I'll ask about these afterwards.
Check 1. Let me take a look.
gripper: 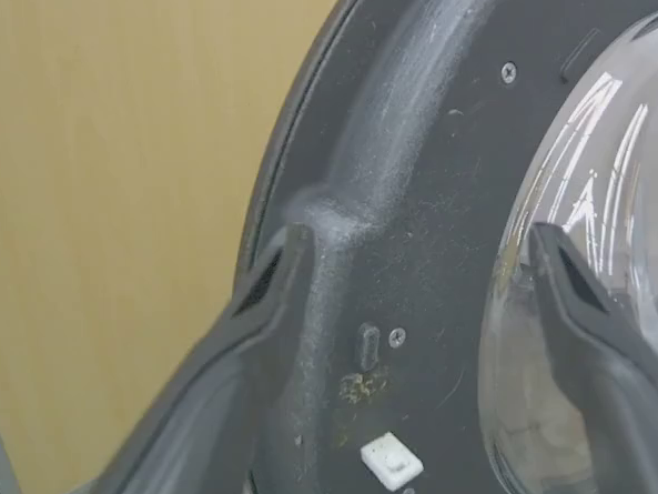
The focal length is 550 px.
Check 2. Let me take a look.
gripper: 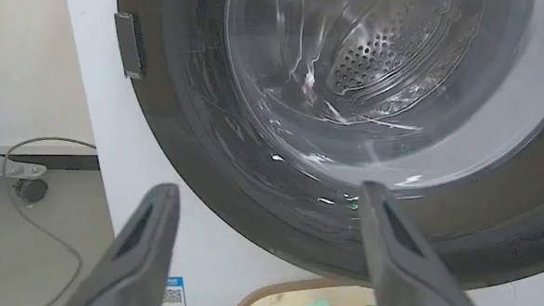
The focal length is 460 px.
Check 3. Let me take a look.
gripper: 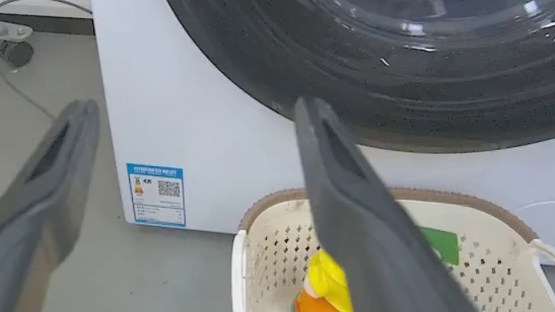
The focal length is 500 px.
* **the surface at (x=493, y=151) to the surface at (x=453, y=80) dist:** 0.120m
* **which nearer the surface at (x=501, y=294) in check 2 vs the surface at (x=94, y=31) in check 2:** The surface at (x=94, y=31) in check 2
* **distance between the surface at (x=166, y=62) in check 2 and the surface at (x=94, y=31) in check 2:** 0.084m
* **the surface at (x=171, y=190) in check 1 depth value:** 0.756m
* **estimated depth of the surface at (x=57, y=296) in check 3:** 0.623m
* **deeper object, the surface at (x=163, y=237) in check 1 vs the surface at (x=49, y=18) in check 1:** The surface at (x=163, y=237) in check 1
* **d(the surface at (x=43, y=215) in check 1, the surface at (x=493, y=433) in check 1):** 0.591m
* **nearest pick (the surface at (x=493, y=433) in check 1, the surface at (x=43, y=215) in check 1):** The surface at (x=493, y=433) in check 1
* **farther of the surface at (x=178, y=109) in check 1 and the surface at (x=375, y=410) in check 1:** The surface at (x=178, y=109) in check 1
